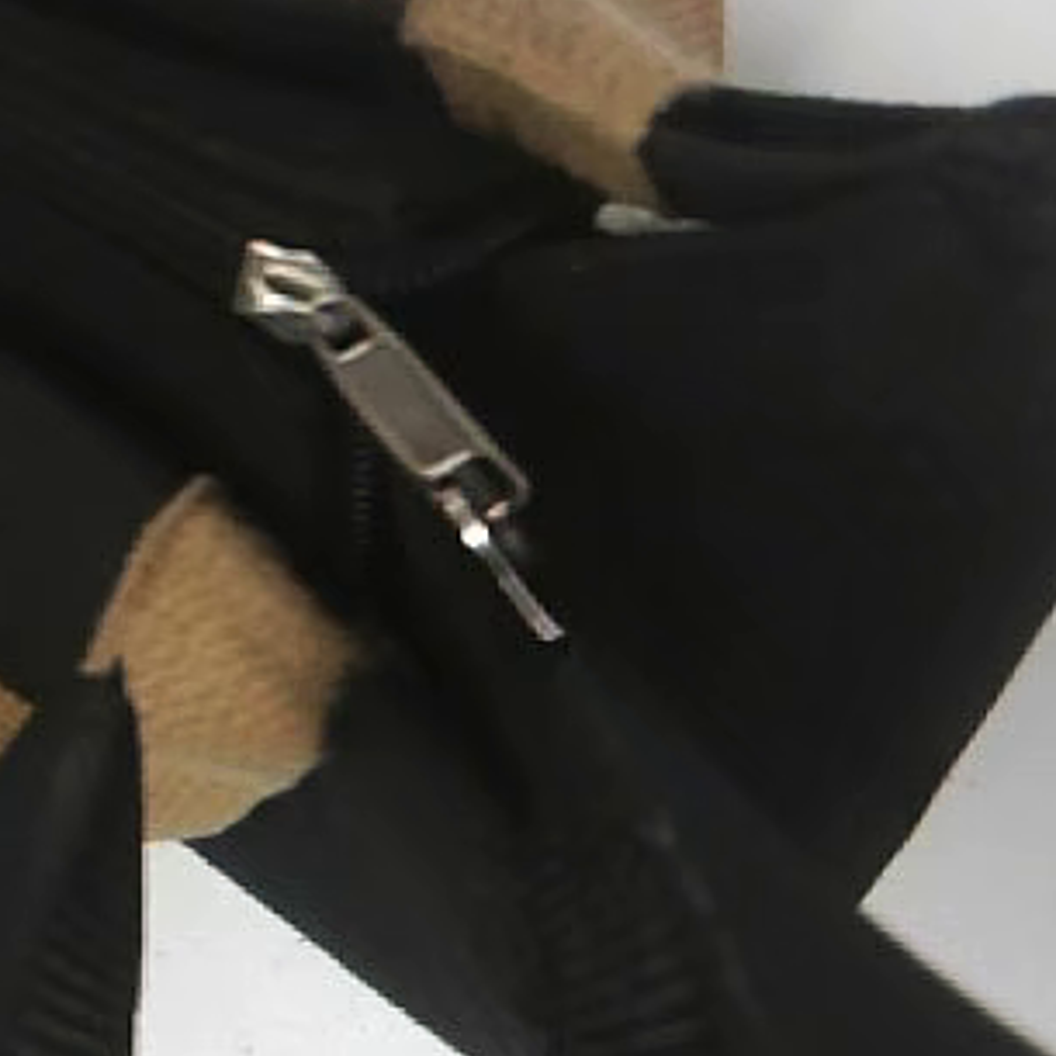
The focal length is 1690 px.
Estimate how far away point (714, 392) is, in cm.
16.2
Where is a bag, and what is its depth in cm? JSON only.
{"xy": [216, 237], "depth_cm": 15.4}
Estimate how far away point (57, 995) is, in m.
0.09
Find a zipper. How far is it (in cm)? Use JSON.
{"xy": [292, 292], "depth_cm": 15.0}
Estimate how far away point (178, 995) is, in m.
0.34
